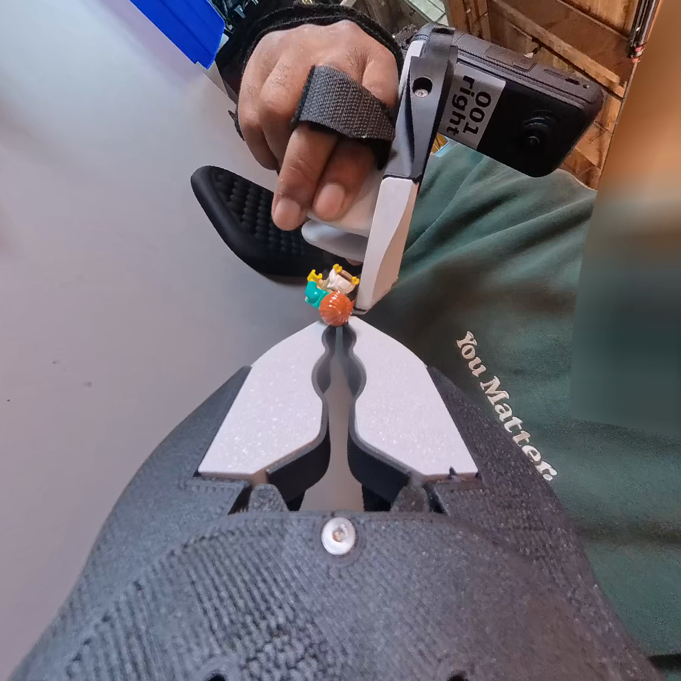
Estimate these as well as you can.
Seen from the camera, the spot at [309, 508] lies at a depth of 183mm.
In camera coordinates, the spot at [516, 82] has a depth of 150mm.
Measured in 3D, the distance from the spot at [564, 55] to the spot at [179, 592] is 5496mm.
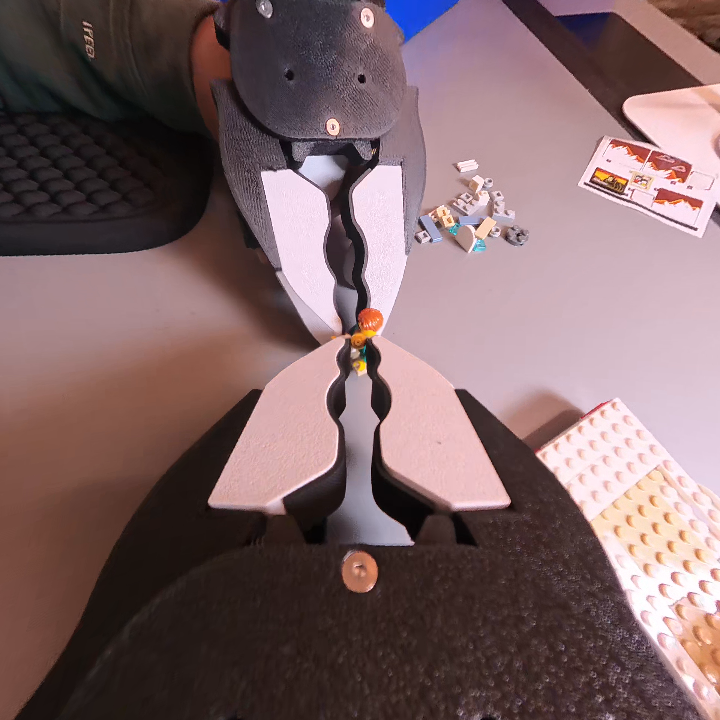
Seen from the camera, the spot at [30, 110] lies at a depth of 222mm.
In camera coordinates, the spot at [619, 67] has a depth of 329mm.
Measured in 3D, the distance from the spot at [18, 359] to the spot at [386, 438] is 222mm.
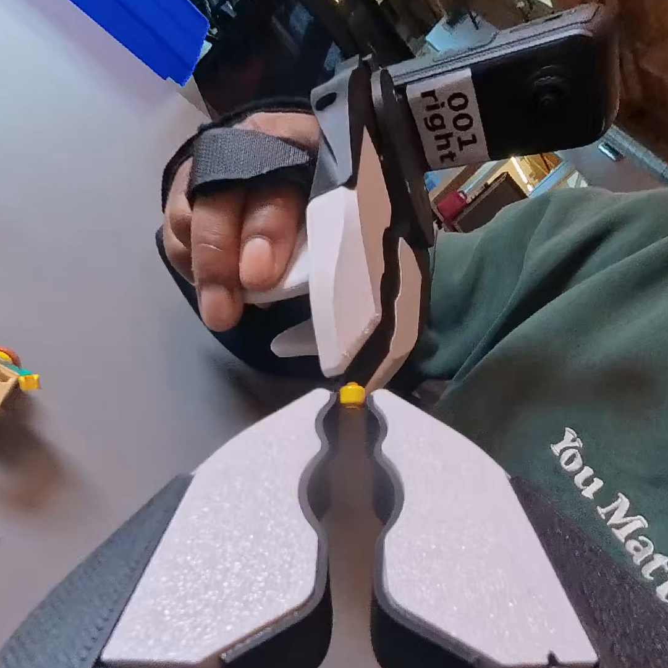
Seen from the camera, the spot at [659, 310] lies at a depth of 282mm.
In camera coordinates, the spot at [214, 218] has a depth of 174mm.
Measured in 3D, the distance from the spot at [183, 21] to the spot at [550, 511] is 704mm.
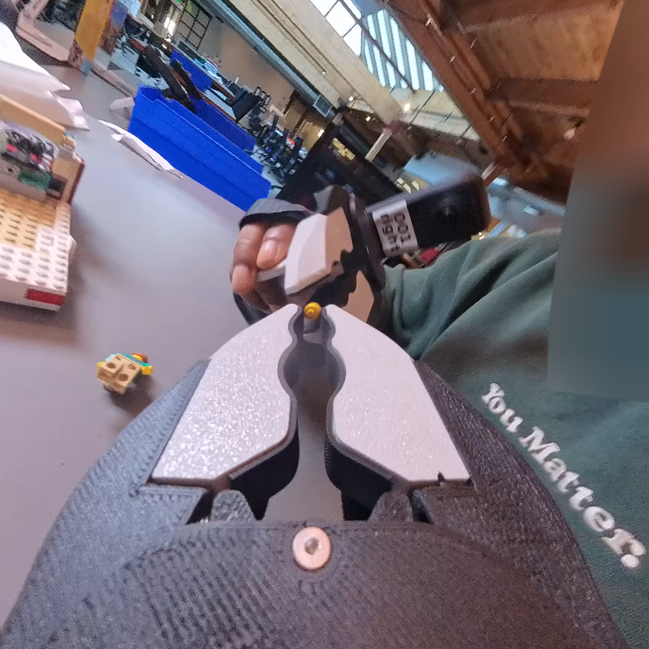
Seen from the camera, the spot at [434, 474] lies at a depth of 65mm.
In camera coordinates, the spot at [382, 256] has a depth of 272mm.
Measured in 3D, the distance from the spot at [211, 233] to the spot at [618, 614] is 498mm.
